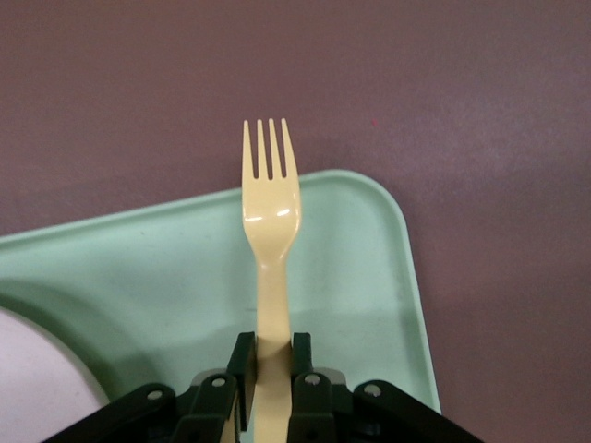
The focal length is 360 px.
Does the brown table at (480, 111) appear closer to the camera than the fork at (271, 240) in this picture?
A) No
B) Yes

A

How far is the brown table at (480, 111) located from the point at (261, 17)?
A) 7.0 cm
B) 12.3 cm

B

Please report the distance between the lens and the point at (454, 244).
A) 18.5 cm
B) 40.3 cm
C) 87.9 cm
D) 192.0 cm

A

Tell me how far into the scene the point at (191, 230) sits, measured from the camera.
A) 12.4 cm
B) 18.6 cm

B

Looking at this photo, what's the depth of the point at (452, 209)?
A) 28.7 cm
B) 11.8 cm
C) 18.4 cm
D) 7.5 cm

C

Tell me the distance between the camera and the point at (382, 116).
A) 170.2 cm
B) 81.1 cm
C) 38.6 cm
D) 18.4 cm

D

What distance is the point at (511, 398) from the camera at?
A) 9.4 cm
B) 6.7 cm
C) 18.6 cm
D) 13.2 cm

C

